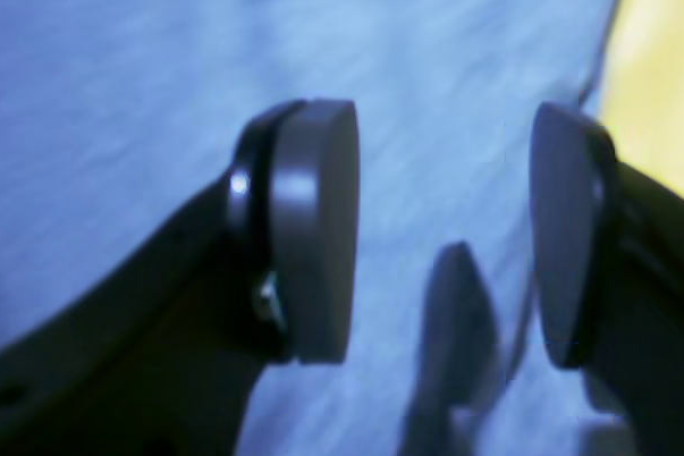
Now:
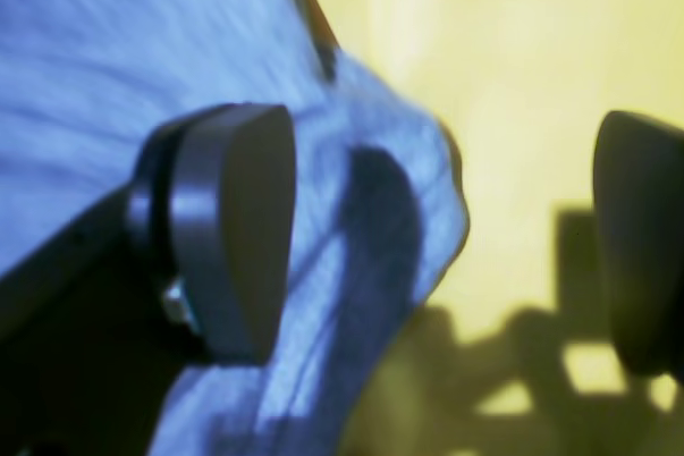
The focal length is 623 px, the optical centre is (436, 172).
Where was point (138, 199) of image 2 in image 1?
on the gripper
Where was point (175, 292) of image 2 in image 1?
on the gripper
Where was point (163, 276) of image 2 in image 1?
on the gripper
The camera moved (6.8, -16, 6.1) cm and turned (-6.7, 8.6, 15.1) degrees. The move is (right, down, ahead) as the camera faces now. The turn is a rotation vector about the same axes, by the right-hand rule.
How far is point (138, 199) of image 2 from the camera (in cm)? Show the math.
In image 1: it moves with the camera, so can't triangulate
Depth ≈ 7.8 cm
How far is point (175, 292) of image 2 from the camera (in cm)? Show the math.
In image 1: it moves with the camera, so can't triangulate
Depth ≈ 8.1 cm
